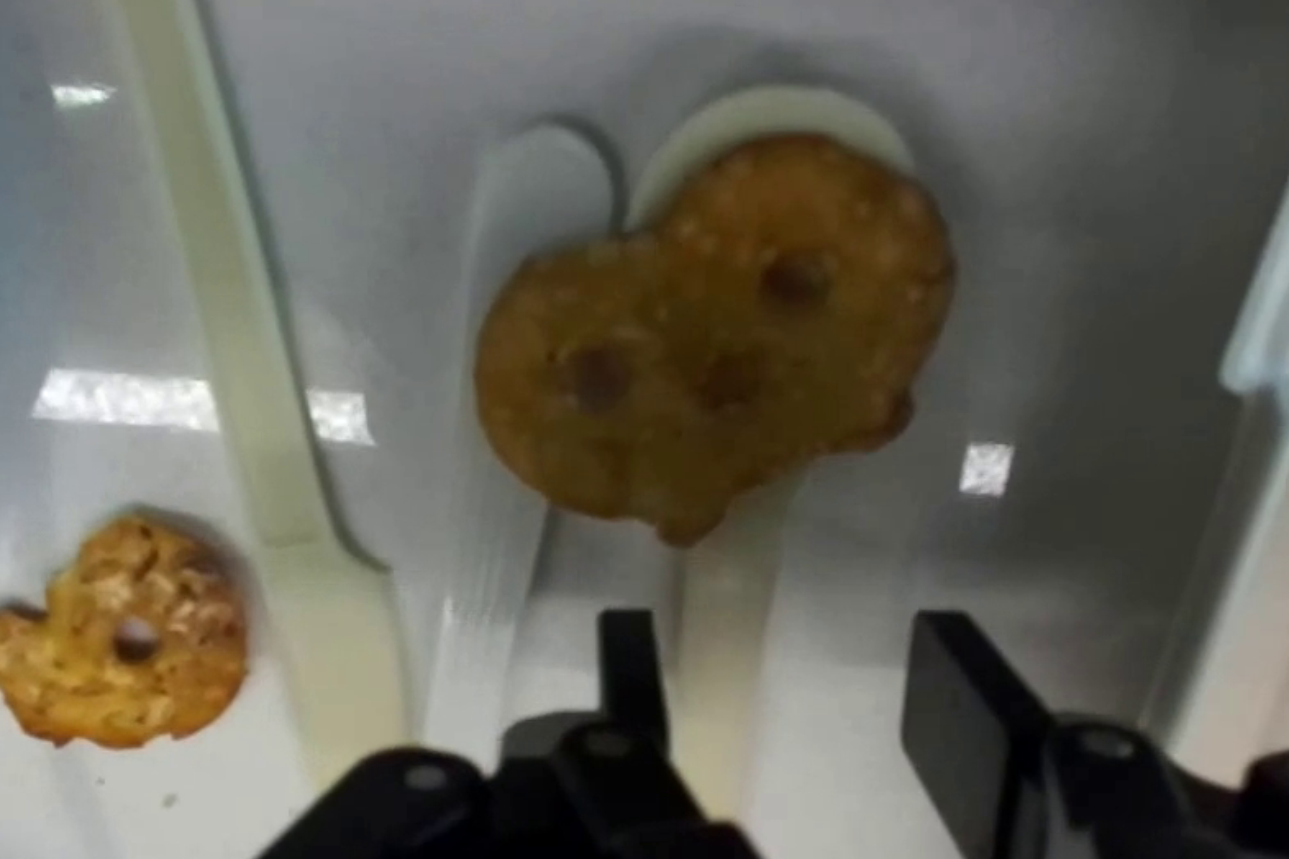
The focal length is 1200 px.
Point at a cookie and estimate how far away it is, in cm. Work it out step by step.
Pixel: (117, 671)
Opposite edges: (64, 572), (182, 737)
Size in the image = √((182 - 64)² + (737 - 572)²) = 203 px
True size ≈ 3.0 cm
Distance = focal length × true size / size in the image = 1200 × 3.0 / 203 = 17.7 cm
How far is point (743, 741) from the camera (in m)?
0.19
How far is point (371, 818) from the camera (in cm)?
11.2
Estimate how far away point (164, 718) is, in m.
0.18
